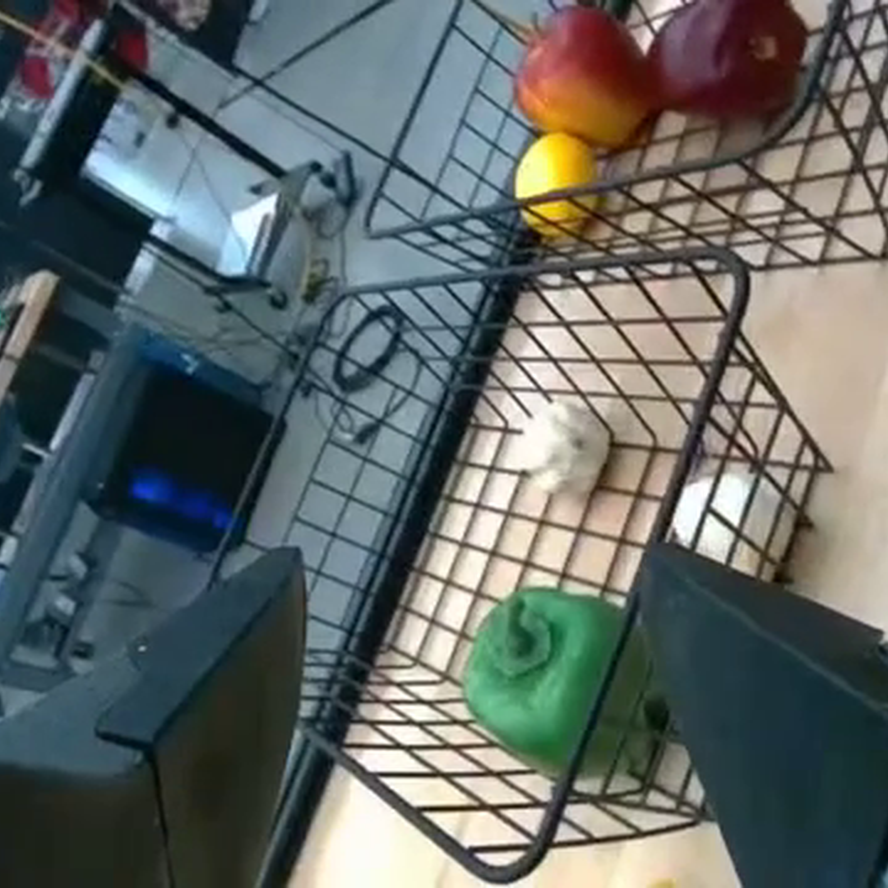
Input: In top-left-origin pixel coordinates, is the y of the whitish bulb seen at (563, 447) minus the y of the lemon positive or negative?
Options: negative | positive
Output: positive
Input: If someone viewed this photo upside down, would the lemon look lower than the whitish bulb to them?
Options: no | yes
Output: yes
